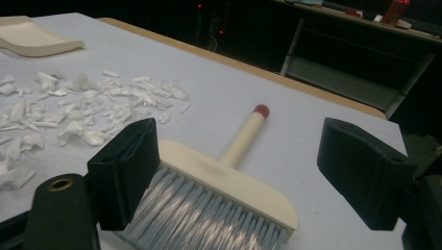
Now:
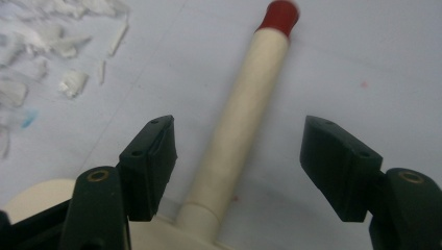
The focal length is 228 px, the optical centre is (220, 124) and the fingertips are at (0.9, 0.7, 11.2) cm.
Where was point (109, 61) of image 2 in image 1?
[181, 115]
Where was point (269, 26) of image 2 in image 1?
[257, 111]
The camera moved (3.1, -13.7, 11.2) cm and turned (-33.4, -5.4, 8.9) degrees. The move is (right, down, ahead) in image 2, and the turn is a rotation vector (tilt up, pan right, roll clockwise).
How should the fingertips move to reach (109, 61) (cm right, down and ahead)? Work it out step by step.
In image 1: (181, 115)
Lens distortion: small
With the camera's turn undone = (181, 115) rotated by (33.4, 5.4, -8.9) degrees = (184, -31)
Parallax in y = -31 - 61 = -92 px
Pixels from centre = -31 - 124 = -155 px
Depth = (focal length * move down - pixels from centre * move ahead) / parallax = (228 * (-13.7) - (-155) * 11.2) / (-92) = (-3123.6 - (-1736)) / (-92) = -1387.6 / (-92) = 15.1 cm
Right of the camera = (x - centre x) * depth / focal length = (109 - 220) * 15.1 / 228 = -7.4 cm
Down from the camera = (y - centre y) * depth / focal length = (61 - 124) * 15.1 / 228 = -4.2 cm
From the fingertips = (right, down, depth) - fingertips = (-7.4, -4.2, 15.1) - (0.9, 0.7, 11.2) = (-8.3, -4.9, 3.9) cm
Between the fingers? no
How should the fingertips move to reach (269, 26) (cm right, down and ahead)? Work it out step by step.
In image 1: (257, 111)
Lens distortion: small
With the camera's turn undone = (257, 111) rotated by (33.4, 5.4, -8.9) degrees = (277, -58)
Parallax in y = -58 - 26 = -84 px
Pixels from centre = -58 - 124 = -182 px
Depth = (focal length * move down - pixels from centre * move ahead) / parallax = (228 * (-13.7) - (-182) * 11.2) / (-84) = (-3123.6 - (-2038.4)) / (-84) = -1085.2 / (-84) = 12.9 cm
Right of the camera = (x - centre x) * depth / focal length = (269 - 220) * 12.9 / 228 = 2.8 cm
Down from the camera = (y - centre y) * depth / focal length = (26 - 124) * 12.9 / 228 = -5.5 cm
From the fingertips = (right, down, depth) - fingertips = (2.8, -5.5, 12.9) - (0.9, 0.7, 11.2) = (1.9, -6.2, 1.7) cm
Between the fingers? no
